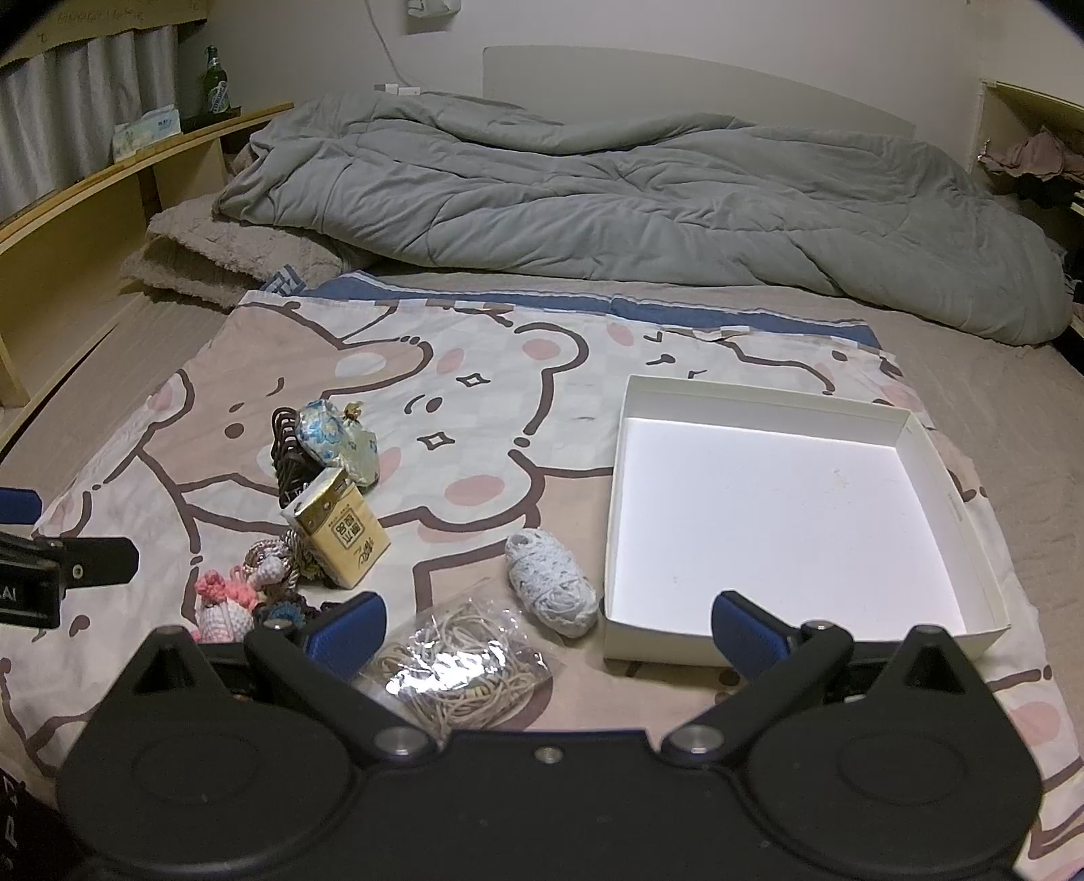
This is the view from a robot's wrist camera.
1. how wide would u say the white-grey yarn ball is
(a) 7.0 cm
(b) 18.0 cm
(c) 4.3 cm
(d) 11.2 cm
c
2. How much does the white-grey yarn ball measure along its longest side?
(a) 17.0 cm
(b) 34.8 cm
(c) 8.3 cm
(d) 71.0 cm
c
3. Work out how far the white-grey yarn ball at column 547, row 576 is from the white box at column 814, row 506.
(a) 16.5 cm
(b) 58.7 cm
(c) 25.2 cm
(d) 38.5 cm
c
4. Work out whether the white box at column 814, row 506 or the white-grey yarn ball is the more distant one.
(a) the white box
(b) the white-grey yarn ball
a
